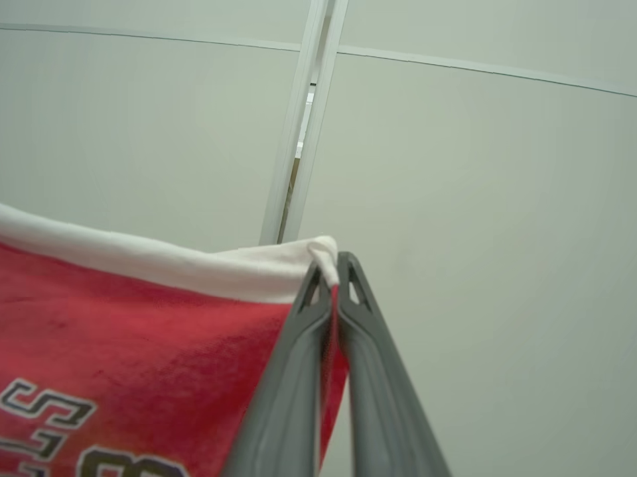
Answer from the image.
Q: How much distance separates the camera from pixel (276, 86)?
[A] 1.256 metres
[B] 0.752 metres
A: B
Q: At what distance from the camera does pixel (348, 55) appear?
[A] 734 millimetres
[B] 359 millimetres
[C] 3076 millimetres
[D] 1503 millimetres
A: A
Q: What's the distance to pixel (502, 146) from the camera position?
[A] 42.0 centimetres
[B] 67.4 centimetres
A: B
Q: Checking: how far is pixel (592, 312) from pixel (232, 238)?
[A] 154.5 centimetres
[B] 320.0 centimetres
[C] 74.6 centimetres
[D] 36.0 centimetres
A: C
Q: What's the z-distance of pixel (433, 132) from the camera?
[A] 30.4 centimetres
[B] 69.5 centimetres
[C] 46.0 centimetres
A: B
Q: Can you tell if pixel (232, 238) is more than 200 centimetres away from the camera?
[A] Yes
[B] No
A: B
